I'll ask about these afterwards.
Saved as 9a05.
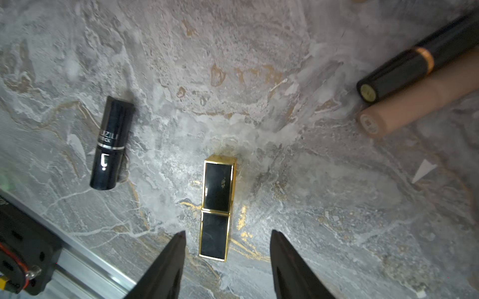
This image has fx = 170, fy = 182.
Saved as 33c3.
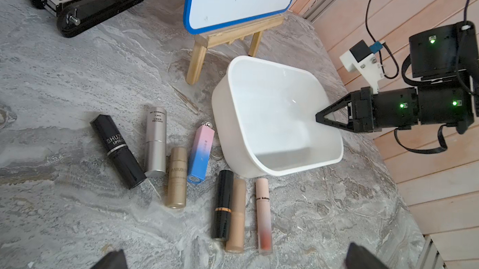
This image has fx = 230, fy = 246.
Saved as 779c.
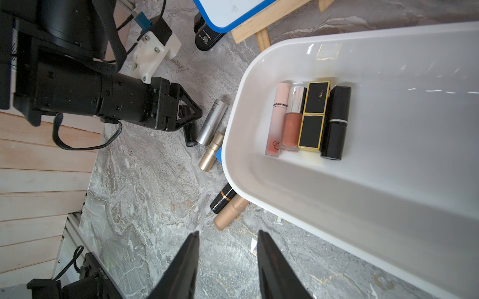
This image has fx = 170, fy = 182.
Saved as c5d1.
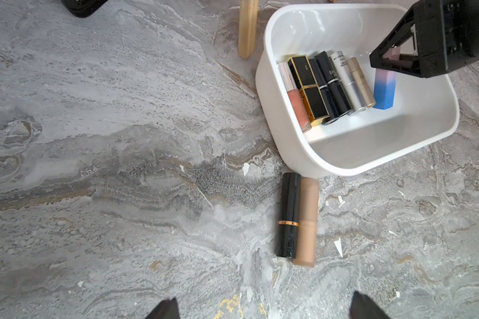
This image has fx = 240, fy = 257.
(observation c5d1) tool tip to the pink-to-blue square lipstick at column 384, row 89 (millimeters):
284
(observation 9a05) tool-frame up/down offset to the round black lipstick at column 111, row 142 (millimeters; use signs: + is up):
29
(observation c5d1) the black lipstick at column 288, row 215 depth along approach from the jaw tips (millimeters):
122
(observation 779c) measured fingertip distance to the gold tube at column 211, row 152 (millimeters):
184
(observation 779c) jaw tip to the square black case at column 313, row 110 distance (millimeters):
160
